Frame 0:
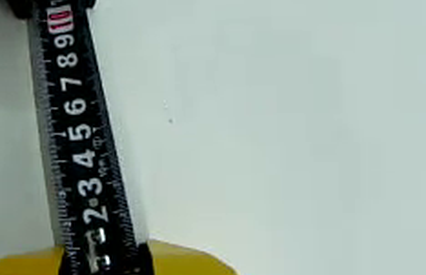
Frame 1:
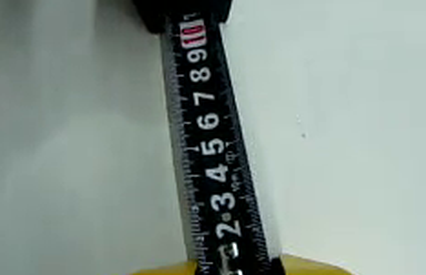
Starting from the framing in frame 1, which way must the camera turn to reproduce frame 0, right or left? right
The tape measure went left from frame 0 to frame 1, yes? no
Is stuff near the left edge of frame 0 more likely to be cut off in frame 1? no
